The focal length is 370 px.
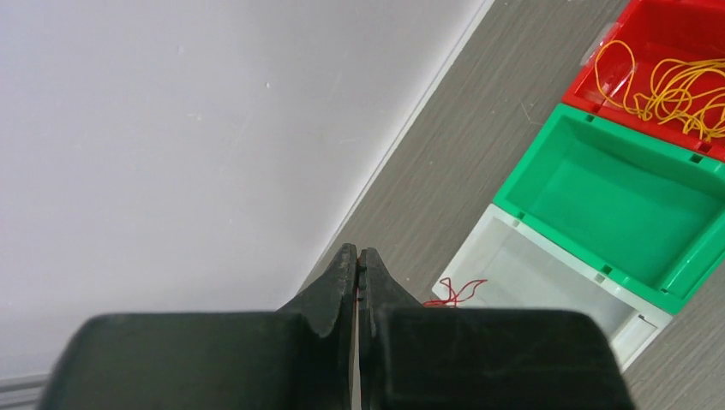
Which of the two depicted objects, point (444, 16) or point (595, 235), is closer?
point (595, 235)

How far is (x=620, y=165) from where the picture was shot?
1.287ft

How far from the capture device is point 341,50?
1.544 ft

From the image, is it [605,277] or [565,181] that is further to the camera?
[565,181]

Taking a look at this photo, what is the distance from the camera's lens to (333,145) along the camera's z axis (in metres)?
0.550

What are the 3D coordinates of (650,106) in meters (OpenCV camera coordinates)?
(0.293, -0.100, 0.374)

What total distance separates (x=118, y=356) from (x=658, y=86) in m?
0.488

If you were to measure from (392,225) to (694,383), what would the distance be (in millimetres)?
375

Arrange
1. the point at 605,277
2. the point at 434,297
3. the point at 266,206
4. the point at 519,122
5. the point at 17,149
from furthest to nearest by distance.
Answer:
the point at 266,206 > the point at 434,297 > the point at 519,122 > the point at 17,149 > the point at 605,277

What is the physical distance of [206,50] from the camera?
38.4 cm

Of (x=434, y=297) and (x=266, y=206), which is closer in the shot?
(x=434, y=297)

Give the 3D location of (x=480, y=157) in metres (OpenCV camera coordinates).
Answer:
(0.159, -0.064, 0.500)

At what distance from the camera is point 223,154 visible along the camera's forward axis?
1.509 feet

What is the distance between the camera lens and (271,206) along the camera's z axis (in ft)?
1.801

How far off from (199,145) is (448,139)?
33.4cm

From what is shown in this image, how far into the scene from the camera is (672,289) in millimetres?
317

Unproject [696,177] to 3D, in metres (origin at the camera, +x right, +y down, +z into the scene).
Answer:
(0.288, -0.024, 0.317)

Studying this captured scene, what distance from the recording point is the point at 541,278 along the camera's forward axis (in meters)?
0.422

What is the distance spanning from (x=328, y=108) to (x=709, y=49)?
1.339 feet

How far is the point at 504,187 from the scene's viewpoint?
0.391 meters

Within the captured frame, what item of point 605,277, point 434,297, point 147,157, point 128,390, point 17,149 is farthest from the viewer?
point 434,297

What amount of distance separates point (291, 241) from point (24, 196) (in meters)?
0.340

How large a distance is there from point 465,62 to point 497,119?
0.110m
